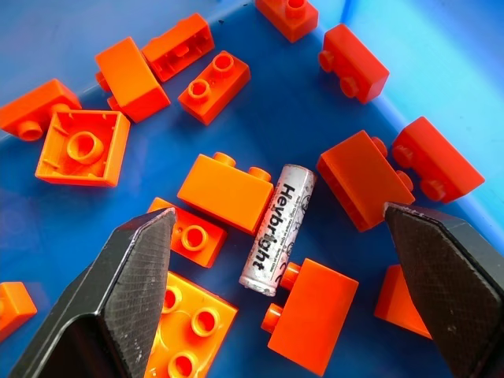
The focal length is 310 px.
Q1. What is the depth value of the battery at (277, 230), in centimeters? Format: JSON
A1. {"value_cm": 11.8}

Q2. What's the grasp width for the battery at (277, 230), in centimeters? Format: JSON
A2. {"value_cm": 1.5}

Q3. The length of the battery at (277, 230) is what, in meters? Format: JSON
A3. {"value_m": 0.051}

